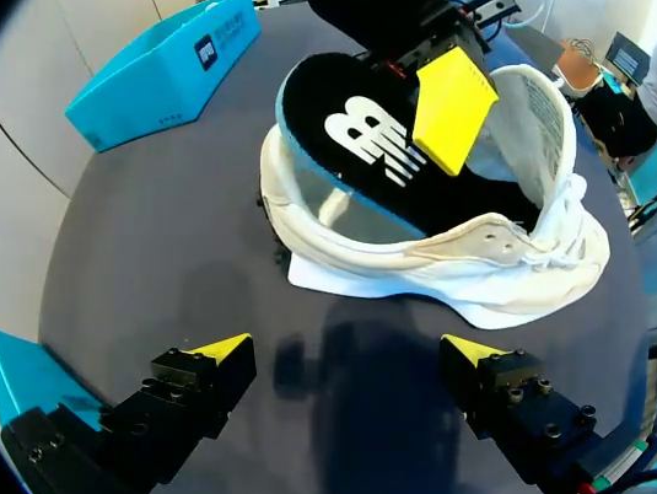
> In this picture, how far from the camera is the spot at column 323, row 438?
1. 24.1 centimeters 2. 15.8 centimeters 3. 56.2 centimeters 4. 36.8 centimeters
2. 15.8 centimeters
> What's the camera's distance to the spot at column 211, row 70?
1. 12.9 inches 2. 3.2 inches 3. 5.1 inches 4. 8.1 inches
1. 12.9 inches
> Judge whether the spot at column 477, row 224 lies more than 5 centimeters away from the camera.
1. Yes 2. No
1. Yes
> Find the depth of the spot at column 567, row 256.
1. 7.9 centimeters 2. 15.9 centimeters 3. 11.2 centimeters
3. 11.2 centimeters
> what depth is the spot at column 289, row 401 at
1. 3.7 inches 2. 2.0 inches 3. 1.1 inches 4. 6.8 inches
4. 6.8 inches
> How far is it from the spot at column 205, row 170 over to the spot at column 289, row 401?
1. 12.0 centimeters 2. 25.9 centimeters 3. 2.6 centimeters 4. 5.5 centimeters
2. 25.9 centimeters
